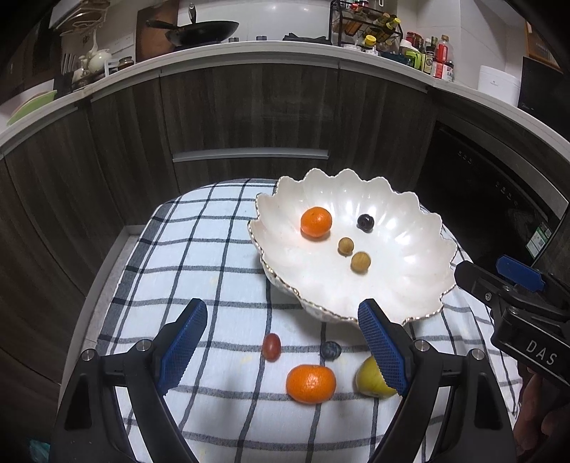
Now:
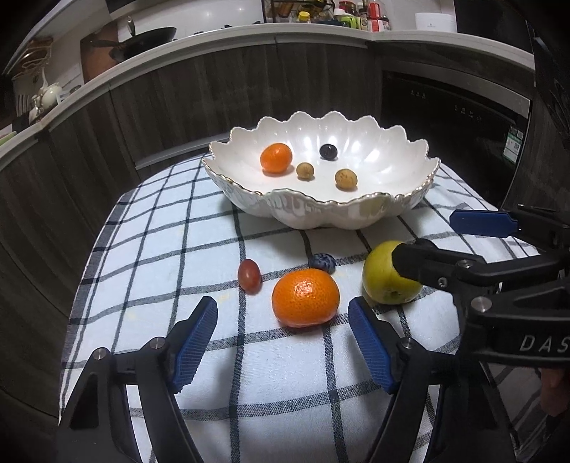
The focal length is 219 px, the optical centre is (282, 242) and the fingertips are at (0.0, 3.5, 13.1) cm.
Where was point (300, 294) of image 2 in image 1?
[307, 386]
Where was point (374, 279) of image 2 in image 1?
[363, 383]
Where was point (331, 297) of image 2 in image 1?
[328, 393]
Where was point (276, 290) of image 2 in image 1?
[291, 376]
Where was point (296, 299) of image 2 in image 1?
[305, 389]
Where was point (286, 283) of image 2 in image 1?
[299, 374]
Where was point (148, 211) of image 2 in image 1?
[184, 241]
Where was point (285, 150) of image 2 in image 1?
[326, 218]
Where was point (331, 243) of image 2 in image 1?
[343, 331]
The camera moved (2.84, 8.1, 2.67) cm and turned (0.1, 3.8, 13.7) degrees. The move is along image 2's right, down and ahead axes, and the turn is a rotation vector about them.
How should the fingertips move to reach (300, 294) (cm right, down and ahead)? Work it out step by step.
In image 1: (307, 386)
Lens distortion: too large to triangulate
Estimated depth: about 12.6 cm
Right of the camera = (x - centre x) * depth / focal length = (300 - 282) * 12.6 / 219 = 1.0 cm
Down from the camera = (y - centre y) * depth / focal length = (294 - 242) * 12.6 / 219 = 3.0 cm
Offset = (right, down, depth) - fingertips = (1.0, 3.0, 12.6) - (0.0, 3.5, 13.1) = (1.0, -0.5, -0.5) cm
Would the fingertips close on that exact spot? yes
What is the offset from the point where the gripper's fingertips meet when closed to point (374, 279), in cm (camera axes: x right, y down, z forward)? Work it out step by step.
In image 1: (363, 383)
Lens distortion: too large to triangulate
Estimated depth: about 13.4 cm
Right of the camera: about 6.1 cm
Down from the camera: about 2.4 cm
Offset = (right, down, depth) - fingertips = (6.1, 2.4, 13.4) - (0.0, 3.5, 13.1) = (6.1, -1.1, 0.3) cm
Would the fingertips close on that exact spot? no
